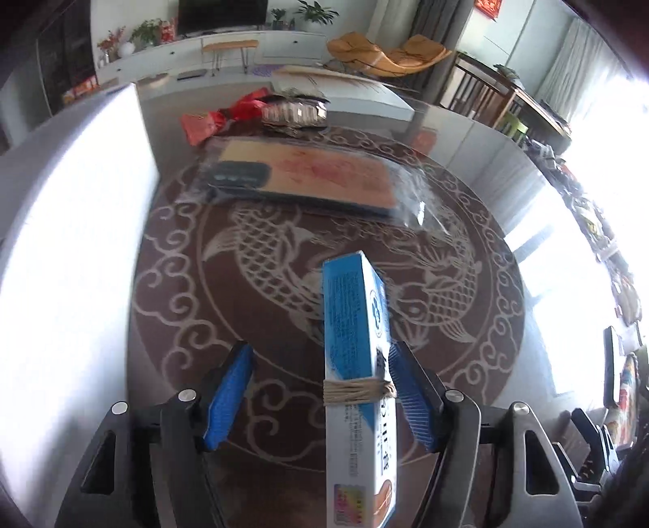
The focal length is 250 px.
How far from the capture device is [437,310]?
174 mm

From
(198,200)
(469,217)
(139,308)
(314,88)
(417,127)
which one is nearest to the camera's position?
(139,308)

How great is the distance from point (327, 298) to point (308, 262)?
0.183ft

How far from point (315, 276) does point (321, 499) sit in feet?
0.472

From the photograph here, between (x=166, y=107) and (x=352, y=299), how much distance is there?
395 mm

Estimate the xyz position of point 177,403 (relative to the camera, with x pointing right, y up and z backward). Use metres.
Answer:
(-0.047, -0.040, -0.068)

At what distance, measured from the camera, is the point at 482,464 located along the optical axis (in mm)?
121

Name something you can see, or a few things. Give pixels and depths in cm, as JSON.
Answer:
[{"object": "red bag", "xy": [211, 120], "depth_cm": 20.9}, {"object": "dark table", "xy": [170, 284], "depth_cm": 14.8}]

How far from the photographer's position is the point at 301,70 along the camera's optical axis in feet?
0.935

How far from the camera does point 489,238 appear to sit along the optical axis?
0.228 meters

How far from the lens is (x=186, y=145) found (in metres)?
0.217

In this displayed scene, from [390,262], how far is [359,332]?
9.3cm

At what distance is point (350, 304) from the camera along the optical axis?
11.6 cm

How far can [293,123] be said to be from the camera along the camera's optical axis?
230mm

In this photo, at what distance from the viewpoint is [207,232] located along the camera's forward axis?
17.1 cm

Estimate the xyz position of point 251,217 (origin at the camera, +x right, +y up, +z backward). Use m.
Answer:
(-0.050, 0.050, -0.183)

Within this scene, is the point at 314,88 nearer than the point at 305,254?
No

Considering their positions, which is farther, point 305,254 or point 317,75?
point 317,75
